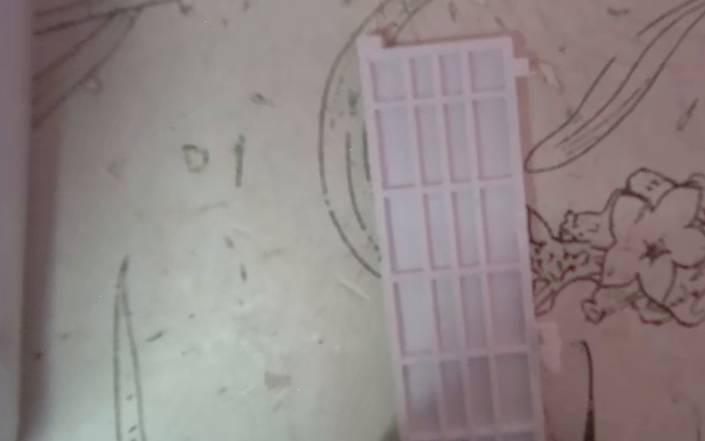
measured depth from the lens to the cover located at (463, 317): 3.7 in
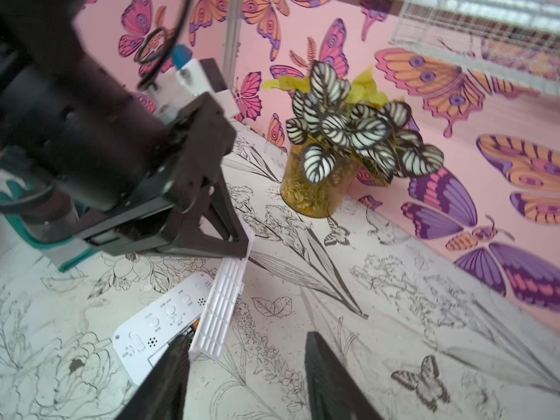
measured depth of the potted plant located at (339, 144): 13.7 in
